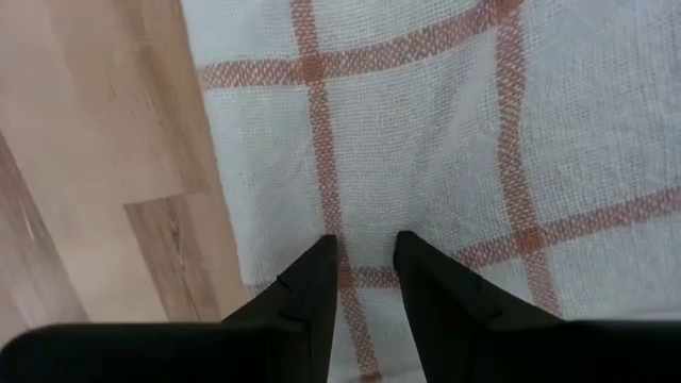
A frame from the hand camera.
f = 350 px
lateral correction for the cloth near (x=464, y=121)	Right.
